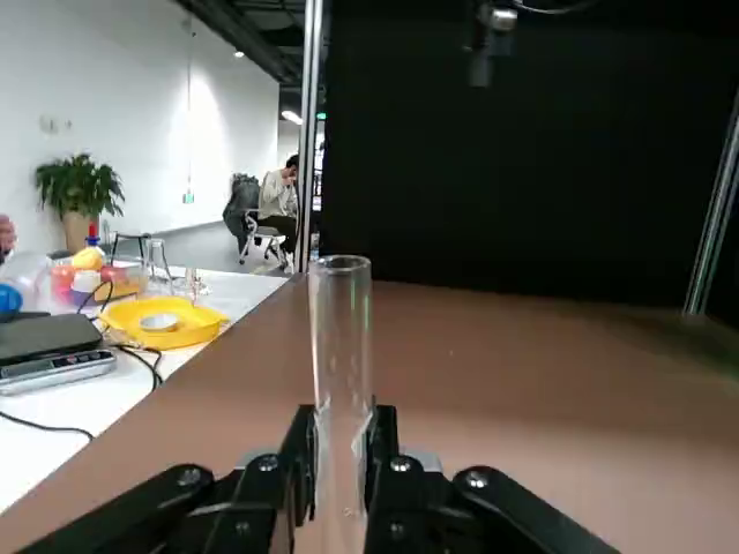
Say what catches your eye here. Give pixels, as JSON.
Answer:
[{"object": "potted plant", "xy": [77, 191]}, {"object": "clear test tube", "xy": [341, 392]}, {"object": "seated person", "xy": [277, 202]}]

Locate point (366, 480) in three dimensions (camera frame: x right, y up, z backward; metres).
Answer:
(-0.001, -0.057, -0.130)

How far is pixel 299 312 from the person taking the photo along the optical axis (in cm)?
98.8

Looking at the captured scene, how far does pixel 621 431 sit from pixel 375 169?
0.943 metres

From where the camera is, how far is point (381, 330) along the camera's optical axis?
0.911 metres

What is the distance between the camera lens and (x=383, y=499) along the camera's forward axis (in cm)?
9.2

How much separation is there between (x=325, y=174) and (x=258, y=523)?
129.5 cm

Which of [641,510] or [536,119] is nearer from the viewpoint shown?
[641,510]

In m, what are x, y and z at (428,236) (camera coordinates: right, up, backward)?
(0.170, 0.141, -1.334)

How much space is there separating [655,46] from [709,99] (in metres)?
0.202

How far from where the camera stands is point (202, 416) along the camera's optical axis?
0.545 meters

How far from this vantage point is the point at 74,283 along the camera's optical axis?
899mm

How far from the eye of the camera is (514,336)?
0.949 m

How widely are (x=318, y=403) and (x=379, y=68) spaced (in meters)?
1.273

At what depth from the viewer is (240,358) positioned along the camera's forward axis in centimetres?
71.9

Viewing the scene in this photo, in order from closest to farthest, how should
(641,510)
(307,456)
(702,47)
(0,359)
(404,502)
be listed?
(404,502), (307,456), (641,510), (0,359), (702,47)

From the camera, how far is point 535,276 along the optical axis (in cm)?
132.7

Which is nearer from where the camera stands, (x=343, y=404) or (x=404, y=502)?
(x=404, y=502)
